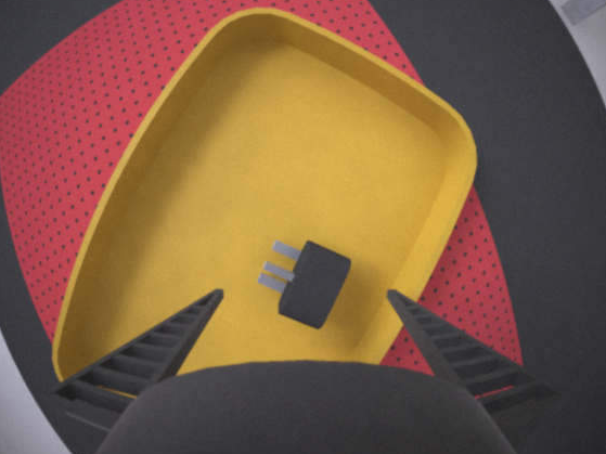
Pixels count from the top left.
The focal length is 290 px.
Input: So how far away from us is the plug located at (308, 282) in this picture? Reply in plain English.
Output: Its depth is about 150 mm.
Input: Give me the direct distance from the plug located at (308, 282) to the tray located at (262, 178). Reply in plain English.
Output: Estimated: 73 mm.
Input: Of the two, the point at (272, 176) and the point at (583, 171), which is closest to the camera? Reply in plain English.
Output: The point at (272, 176), I think.
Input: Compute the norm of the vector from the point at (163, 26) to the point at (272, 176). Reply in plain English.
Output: I'd say 162 mm.
